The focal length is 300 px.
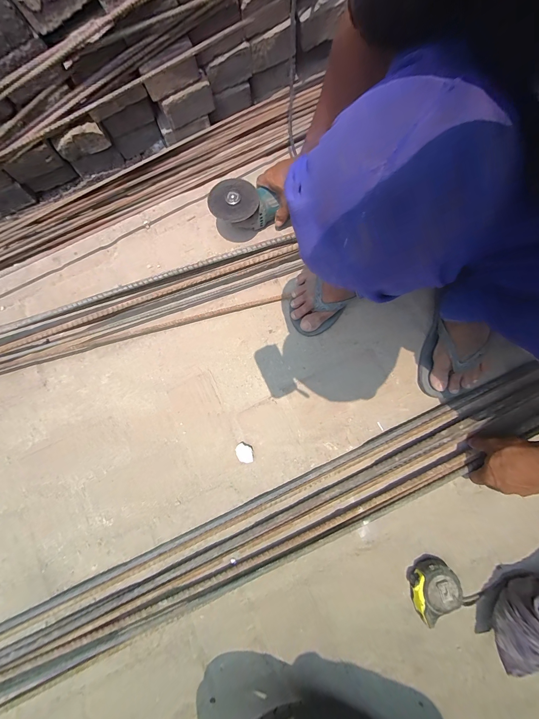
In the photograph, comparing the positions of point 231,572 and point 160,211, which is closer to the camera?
point 231,572

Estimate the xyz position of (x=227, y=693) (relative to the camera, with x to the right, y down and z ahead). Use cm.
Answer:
(-7.0, 55.8, 49.7)

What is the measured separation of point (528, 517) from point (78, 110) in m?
1.062

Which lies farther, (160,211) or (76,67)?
(160,211)

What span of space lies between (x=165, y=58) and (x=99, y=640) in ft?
3.319

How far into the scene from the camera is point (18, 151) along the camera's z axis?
530 millimetres

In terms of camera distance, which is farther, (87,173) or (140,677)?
(87,173)

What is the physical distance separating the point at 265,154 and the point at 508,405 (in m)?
0.720

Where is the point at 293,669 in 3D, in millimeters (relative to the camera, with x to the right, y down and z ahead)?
(39, 517, 496)

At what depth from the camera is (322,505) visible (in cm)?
53.1

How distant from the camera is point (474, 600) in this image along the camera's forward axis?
0.500 meters

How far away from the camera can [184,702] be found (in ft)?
1.656

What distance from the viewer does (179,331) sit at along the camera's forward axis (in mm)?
616

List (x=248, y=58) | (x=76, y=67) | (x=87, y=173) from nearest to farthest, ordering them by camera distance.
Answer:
(x=76, y=67)
(x=248, y=58)
(x=87, y=173)

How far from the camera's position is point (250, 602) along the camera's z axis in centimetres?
52.3

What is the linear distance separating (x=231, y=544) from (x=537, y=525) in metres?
0.540

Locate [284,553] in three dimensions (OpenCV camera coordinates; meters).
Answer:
(0.025, 0.336, 0.514)

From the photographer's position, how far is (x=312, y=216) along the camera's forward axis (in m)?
0.220

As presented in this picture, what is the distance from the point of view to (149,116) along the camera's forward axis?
0.624 meters

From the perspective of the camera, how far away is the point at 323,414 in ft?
1.874

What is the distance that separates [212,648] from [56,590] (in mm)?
300

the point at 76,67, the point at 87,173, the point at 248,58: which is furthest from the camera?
the point at 87,173

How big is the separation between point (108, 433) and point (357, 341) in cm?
52.3
